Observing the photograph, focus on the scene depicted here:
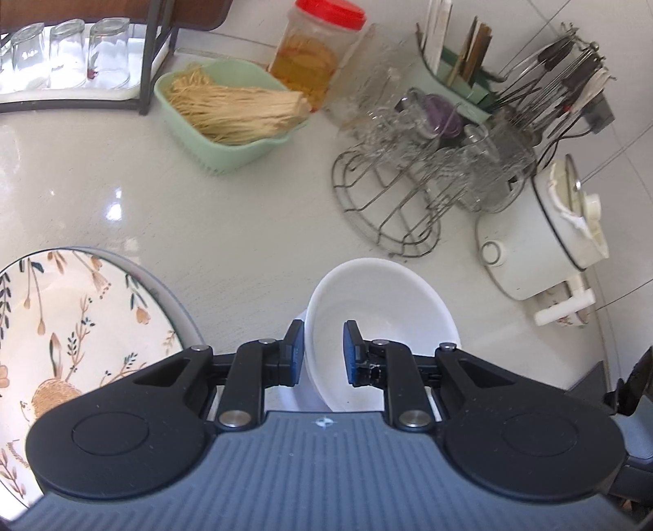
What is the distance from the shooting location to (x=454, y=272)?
1.263 feet

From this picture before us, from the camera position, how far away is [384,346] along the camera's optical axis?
107mm

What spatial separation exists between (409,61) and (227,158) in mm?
280

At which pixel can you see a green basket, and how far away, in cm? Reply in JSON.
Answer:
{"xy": [229, 110], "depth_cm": 24.8}

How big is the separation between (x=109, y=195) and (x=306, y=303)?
0.209m

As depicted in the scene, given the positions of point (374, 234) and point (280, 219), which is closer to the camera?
point (280, 219)

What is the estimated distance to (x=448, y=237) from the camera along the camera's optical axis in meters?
0.416

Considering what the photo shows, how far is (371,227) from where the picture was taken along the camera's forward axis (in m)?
0.347

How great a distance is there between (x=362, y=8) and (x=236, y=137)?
0.927ft

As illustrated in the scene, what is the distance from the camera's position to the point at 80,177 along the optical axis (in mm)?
214

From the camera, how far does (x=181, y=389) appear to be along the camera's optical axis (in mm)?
67

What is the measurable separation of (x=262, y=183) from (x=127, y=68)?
24.1 cm

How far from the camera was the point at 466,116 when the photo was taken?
39.1 centimetres

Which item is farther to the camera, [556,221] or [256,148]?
[556,221]

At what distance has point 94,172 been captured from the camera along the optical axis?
0.733ft

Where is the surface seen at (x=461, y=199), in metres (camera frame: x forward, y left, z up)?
(0.456, -0.219, 0.093)

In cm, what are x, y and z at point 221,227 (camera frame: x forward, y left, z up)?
(26.4, 9.4, 2.7)

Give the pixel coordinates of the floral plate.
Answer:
[61,327]

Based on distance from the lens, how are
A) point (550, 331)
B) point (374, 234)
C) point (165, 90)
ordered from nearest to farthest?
point (165, 90), point (374, 234), point (550, 331)

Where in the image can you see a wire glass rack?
(392, 196)
